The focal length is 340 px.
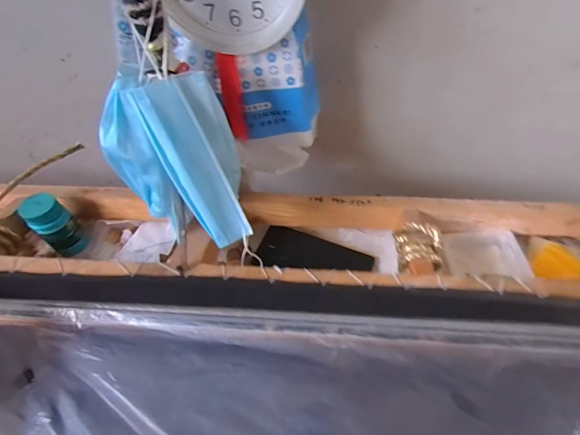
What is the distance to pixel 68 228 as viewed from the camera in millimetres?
497

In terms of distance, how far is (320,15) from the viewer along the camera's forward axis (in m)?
0.404

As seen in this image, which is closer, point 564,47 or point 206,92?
point 206,92

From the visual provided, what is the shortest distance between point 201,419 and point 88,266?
0.206 meters

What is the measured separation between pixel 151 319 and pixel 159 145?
22.1cm

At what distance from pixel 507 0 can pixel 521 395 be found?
17.25 inches

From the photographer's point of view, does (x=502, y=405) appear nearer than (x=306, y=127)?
Yes

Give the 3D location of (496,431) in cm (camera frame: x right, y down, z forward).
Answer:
(19.6, 20.1, 30.5)

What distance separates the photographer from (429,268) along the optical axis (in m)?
0.378

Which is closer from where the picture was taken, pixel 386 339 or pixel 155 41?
pixel 155 41

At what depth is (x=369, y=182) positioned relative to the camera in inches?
23.82

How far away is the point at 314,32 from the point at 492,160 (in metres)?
0.363

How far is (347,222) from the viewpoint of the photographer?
503mm

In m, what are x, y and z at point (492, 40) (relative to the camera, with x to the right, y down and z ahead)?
(0.260, -0.226, 0.420)

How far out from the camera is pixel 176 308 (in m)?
0.442

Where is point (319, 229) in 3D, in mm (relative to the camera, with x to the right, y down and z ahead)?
(46, 18, 518)

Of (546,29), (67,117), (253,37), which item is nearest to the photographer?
(253,37)

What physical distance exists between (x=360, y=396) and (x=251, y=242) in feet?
0.809

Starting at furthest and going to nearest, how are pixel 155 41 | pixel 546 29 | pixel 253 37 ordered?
pixel 546 29
pixel 253 37
pixel 155 41

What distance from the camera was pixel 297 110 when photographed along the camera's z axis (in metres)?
0.422

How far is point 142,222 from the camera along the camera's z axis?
0.526 m

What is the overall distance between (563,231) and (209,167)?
1.562ft

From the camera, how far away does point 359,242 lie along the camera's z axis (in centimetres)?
50.8
